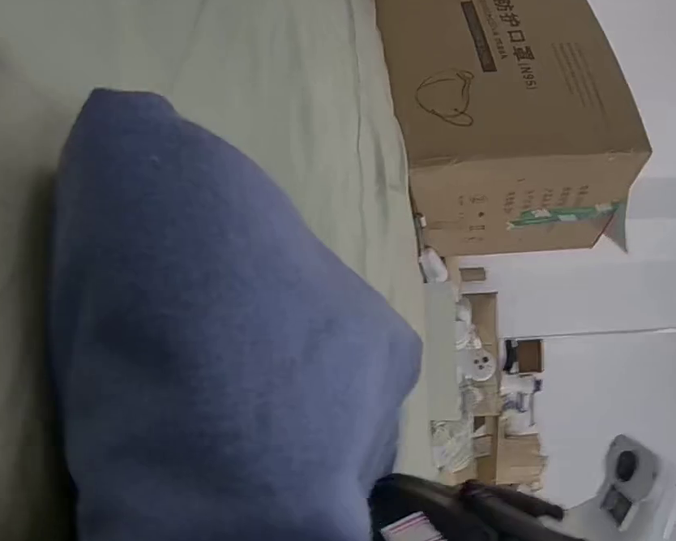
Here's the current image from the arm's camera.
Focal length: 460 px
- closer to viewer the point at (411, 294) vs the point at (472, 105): the point at (411, 294)
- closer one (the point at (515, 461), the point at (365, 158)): the point at (365, 158)
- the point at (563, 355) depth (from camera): 285.4 centimetres
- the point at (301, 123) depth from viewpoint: 24.5 centimetres
